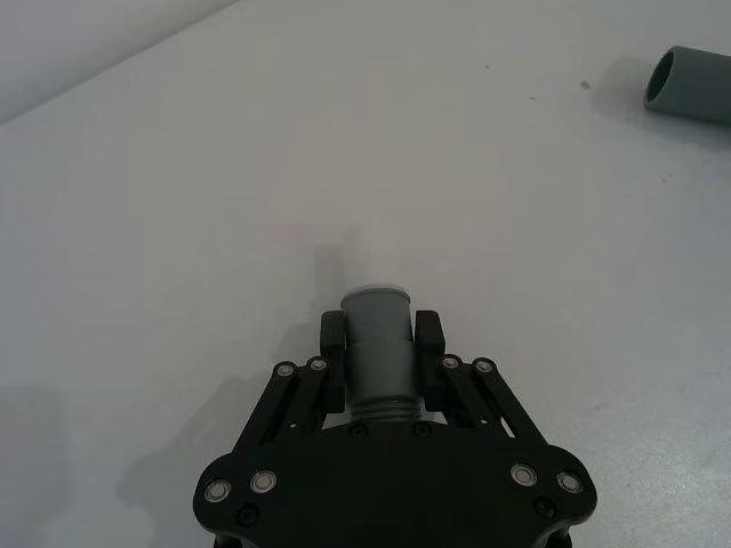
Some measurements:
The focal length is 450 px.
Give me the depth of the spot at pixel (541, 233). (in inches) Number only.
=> 7.9
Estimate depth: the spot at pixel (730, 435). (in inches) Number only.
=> 6.5
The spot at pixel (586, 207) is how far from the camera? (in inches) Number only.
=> 8.1
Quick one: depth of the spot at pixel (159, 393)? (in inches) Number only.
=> 6.5
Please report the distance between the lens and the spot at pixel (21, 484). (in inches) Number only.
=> 6.0
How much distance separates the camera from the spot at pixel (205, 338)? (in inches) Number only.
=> 6.9
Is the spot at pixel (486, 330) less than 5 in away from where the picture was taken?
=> No.
